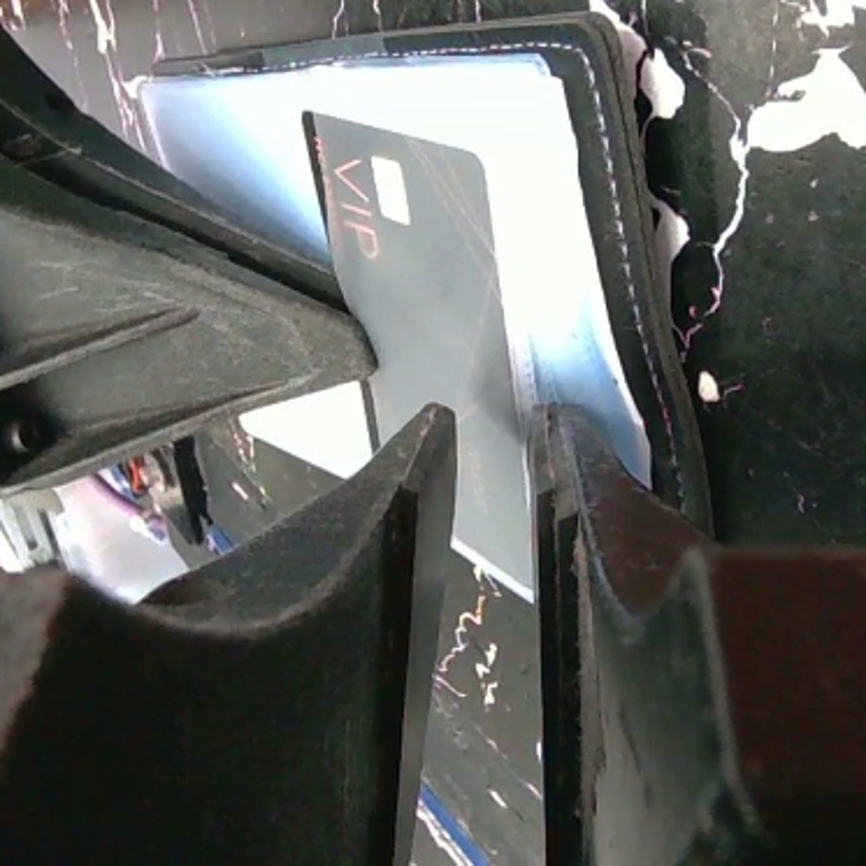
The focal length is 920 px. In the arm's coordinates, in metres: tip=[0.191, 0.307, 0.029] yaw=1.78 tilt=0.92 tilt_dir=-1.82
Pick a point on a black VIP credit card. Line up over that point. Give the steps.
Black VIP credit card: pixel (409, 221)
Going straight down, the gripper lands at: (520, 406)
Gap right in the image ≈ -0.026 m
Gap up in the image ≈ 0.025 m
Image right, in the arm's axes = (cos(yaw), sin(yaw)) = (cos(1.78), sin(1.78)) = (-0.208, 0.978)
Image up, in the arm's axes = (-sin(yaw), cos(yaw)) = (-0.978, -0.208)
Move = gap right * image right + gap up * image up = -0.026 * (-0.208, 0.978) + 0.025 * (-0.978, -0.208) = (-0.019, -0.031) m
Target = tip + move = (0.191, 0.307) + (-0.019, -0.031) = (0.172, 0.276) m
Length of the move = sqrt((-0.019)^2 + (-0.031)^2) = 0.036 m
Already lined up (within 0.02 m)? 0.036 >= 0.02, so no
